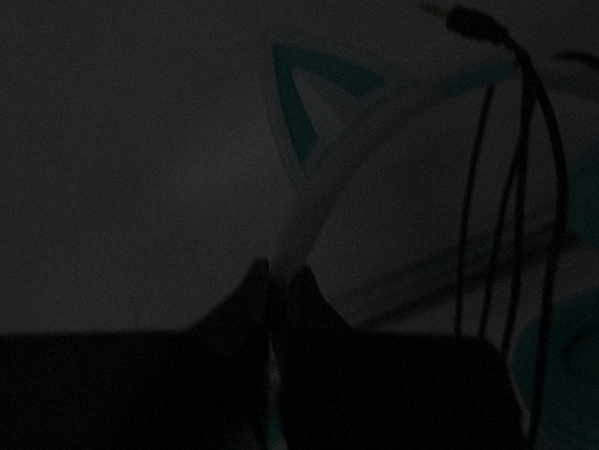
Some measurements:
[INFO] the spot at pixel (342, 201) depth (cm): 31.5
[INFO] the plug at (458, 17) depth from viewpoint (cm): 12.3
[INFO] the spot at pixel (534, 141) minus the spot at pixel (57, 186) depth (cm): -5.3
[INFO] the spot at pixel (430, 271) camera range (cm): 32.3
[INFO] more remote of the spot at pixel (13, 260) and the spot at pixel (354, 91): spot at pixel (13, 260)
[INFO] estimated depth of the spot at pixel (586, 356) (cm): 15.2
